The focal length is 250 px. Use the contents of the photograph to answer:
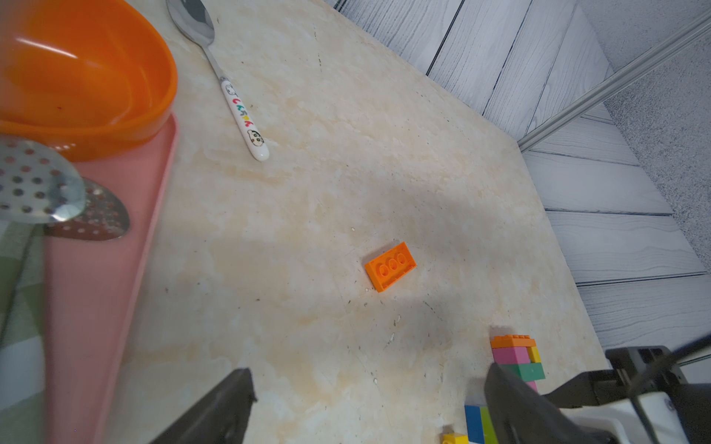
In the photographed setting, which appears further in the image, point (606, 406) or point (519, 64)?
point (519, 64)

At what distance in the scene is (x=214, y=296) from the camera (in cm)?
17.9

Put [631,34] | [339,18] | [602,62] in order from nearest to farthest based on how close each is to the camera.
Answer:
[339,18]
[631,34]
[602,62]

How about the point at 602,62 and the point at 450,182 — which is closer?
the point at 450,182

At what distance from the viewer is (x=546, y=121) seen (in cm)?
76.4

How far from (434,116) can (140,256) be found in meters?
0.507

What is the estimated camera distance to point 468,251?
395 millimetres

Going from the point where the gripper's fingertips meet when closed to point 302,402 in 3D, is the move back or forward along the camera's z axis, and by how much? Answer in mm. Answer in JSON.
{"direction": "forward", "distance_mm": 91}

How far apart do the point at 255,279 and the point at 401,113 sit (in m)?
0.361

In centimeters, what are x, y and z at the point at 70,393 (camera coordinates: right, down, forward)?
(-14.9, 7.5, 12.6)

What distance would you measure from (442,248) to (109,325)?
34.0 centimetres

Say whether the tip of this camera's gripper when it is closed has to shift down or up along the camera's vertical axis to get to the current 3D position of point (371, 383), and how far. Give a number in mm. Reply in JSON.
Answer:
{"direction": "down", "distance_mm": 75}

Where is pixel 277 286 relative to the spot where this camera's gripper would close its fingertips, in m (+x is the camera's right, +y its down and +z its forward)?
(-0.072, -0.010, 0.111)

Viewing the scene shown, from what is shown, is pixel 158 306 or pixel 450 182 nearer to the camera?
pixel 158 306

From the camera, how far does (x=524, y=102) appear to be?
699 mm

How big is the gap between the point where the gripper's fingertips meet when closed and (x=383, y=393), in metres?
0.158

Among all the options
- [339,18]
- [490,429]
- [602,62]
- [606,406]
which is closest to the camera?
[606,406]

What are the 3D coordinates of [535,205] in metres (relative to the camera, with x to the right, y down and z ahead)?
(0.462, -0.075, 0.671)

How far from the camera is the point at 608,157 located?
651 mm

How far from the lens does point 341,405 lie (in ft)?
0.664

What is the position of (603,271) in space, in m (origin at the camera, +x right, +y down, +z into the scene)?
(0.602, 0.084, 0.625)

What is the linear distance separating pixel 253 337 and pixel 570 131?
3.051 feet

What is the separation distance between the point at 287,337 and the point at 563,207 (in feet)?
2.676

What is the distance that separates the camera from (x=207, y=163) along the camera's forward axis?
20.9 cm

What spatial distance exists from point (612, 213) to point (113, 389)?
36.14 inches

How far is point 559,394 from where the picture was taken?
0.191 metres

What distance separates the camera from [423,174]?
40.1 centimetres
